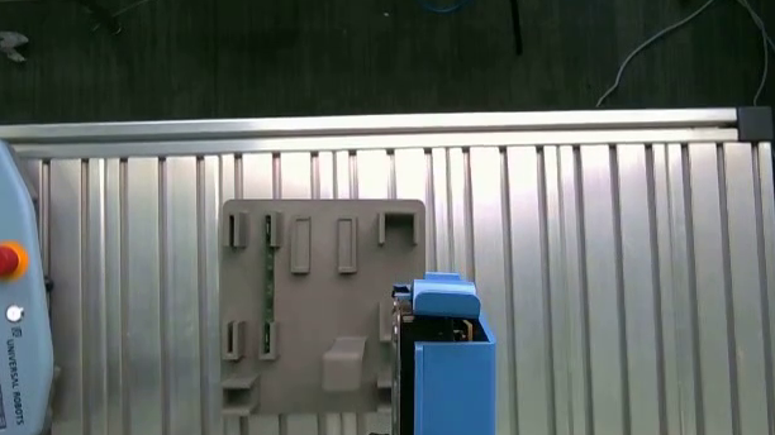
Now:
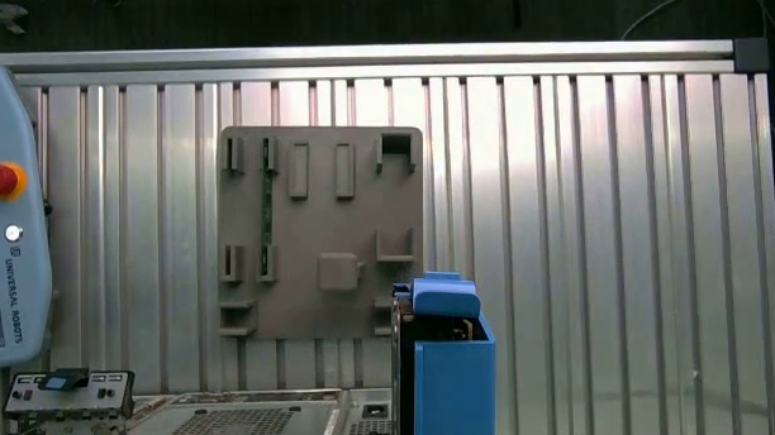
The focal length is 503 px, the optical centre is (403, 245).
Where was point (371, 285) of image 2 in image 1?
[373, 359]
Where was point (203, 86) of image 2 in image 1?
[204, 158]
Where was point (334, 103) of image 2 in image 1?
[336, 174]
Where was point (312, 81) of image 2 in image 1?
[314, 152]
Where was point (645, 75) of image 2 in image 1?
[648, 144]
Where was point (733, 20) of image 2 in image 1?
[735, 48]
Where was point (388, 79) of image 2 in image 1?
[390, 149]
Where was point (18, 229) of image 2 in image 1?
[19, 309]
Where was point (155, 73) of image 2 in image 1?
[156, 145]
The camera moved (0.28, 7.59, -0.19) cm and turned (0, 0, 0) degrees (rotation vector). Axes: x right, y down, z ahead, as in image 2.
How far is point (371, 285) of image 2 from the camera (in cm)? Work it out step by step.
In image 1: (373, 359)
Lens distortion: small
With the camera's turn undone = (373, 359) rotated by (0, 0, 0) degrees = (373, 359)
Disparity in y = 359 - 285 = 74 px
Pixels from centre = 359 - 245 = 114 px
Depth = (focal length × move down - pixels from centre × move ahead) / disparity = (503 × 7.59 - 114 × (-0.19)) / 74 = (3817.77 - (-21.66)) / 74 = 3839.43 / 74 = 51.9 cm
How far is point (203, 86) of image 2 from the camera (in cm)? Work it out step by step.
In image 1: (204, 158)
Lens distortion: small
With the camera's turn undone = (204, 158) rotated by (0, 0, 0) degrees = (204, 158)
Disparity in y = 158 - 86 = 72 px
Pixels from centre = 158 - 245 = -87 px
Depth = (focal length × move down - pixels from centre × move ahead) / disparity = (503 × 7.59 - (-87) × (-0.19)) / 72 = (3817.77 - 16.53) / 72 = 3801.24 / 72 = 52.8 cm
